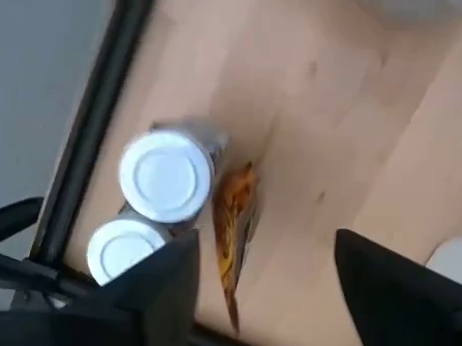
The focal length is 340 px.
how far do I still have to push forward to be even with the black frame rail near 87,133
The black frame rail near 87,133 is 5.6 inches ahead.
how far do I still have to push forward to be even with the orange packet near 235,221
The orange packet near 235,221 is 2.5 inches ahead.
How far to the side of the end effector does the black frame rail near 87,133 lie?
That's 4.7 inches left.
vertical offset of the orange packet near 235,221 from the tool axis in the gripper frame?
Shift 0.8 inches down.
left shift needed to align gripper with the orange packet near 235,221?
Yes
